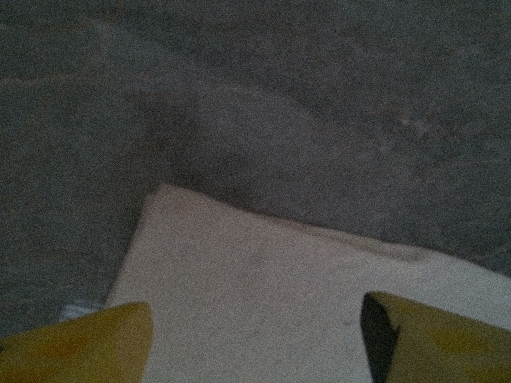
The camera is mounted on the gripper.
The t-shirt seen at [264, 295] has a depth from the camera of 18 cm.
